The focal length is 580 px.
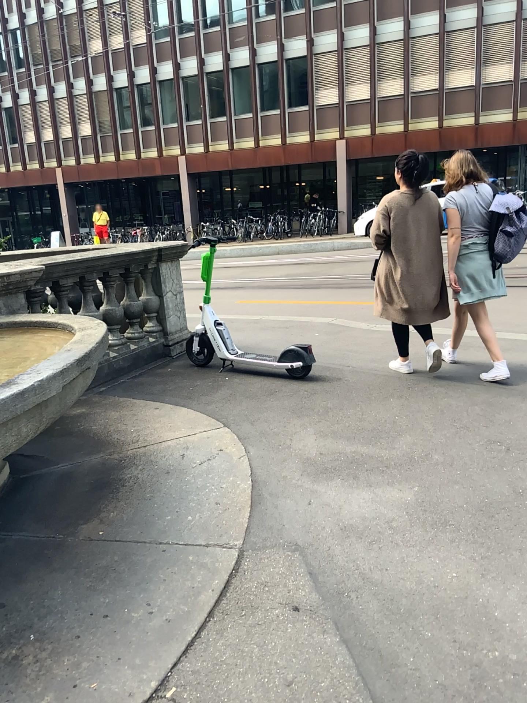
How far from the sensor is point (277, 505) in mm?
2760

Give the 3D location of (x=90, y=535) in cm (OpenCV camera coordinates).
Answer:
(-75, 84, 257)

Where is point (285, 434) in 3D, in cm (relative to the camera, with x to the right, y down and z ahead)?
(14, 55, 356)

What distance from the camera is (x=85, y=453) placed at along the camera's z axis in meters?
3.42

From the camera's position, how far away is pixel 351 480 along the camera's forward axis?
9.63 feet

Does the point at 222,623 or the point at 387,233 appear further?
the point at 387,233

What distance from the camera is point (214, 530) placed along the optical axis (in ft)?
8.45

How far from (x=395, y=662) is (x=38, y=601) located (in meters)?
1.30

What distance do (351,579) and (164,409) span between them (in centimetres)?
217

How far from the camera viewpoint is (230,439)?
3.52 m

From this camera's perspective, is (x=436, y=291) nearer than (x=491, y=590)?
No

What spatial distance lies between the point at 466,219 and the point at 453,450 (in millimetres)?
1901

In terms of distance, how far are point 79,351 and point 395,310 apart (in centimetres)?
259

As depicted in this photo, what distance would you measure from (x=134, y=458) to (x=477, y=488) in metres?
1.83

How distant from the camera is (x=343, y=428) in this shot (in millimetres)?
3578

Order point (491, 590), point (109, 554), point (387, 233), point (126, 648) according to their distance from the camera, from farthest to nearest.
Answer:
point (387, 233)
point (109, 554)
point (491, 590)
point (126, 648)

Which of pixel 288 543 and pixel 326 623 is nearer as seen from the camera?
pixel 326 623

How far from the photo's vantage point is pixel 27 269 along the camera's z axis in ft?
12.7

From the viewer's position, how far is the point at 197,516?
2.69 metres

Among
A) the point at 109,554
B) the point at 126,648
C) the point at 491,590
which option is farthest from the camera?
the point at 109,554

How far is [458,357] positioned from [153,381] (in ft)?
8.04

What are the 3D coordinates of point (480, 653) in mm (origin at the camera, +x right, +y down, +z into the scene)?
(678, 963, 1820)

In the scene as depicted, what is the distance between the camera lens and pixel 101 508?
9.18 feet
